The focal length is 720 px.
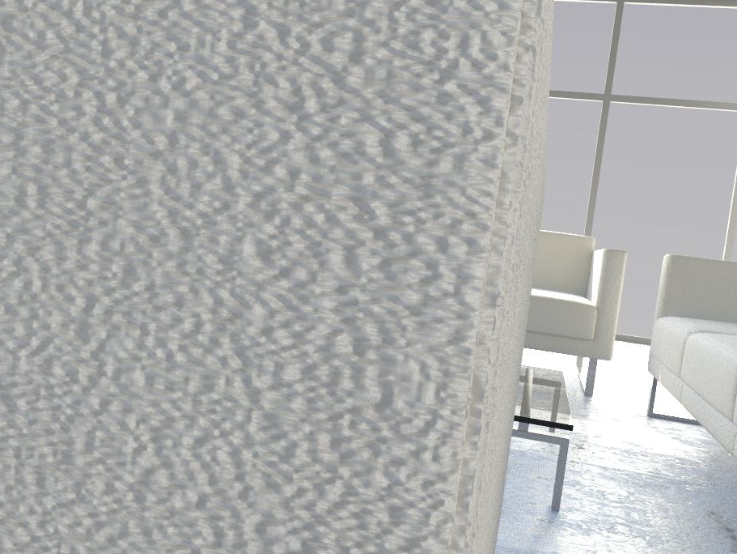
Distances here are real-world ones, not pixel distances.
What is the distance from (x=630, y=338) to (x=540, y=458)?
3.66m

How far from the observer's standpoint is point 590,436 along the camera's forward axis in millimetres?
2175

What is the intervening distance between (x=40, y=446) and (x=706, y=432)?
2.61m

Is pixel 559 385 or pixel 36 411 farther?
pixel 559 385

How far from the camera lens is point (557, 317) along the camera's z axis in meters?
2.85

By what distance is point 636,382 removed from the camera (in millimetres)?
3356

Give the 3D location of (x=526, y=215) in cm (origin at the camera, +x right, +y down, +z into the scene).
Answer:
(5, -2, 22)

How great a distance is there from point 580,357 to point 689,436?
1264 millimetres

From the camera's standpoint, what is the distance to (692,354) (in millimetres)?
1878

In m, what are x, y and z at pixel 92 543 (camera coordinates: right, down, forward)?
(-0.07, 0.07, 0.18)

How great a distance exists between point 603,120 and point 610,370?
230 cm

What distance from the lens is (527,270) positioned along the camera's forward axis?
0.36 meters

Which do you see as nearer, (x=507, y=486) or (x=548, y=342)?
(x=507, y=486)

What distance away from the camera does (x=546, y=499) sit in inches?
60.8

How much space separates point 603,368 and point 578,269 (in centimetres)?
63

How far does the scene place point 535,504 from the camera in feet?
4.92

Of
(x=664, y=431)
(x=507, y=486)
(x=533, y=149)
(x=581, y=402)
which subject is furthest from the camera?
(x=581, y=402)

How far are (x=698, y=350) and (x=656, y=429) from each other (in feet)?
2.15

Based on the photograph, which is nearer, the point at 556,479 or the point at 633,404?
the point at 556,479

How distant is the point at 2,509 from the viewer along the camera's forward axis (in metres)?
0.18

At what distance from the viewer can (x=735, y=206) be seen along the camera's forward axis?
5.03m

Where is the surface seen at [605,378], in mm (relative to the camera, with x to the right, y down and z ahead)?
(1113, 477, 3363)

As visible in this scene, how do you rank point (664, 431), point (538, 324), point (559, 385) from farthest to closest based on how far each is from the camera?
point (538, 324) → point (664, 431) → point (559, 385)
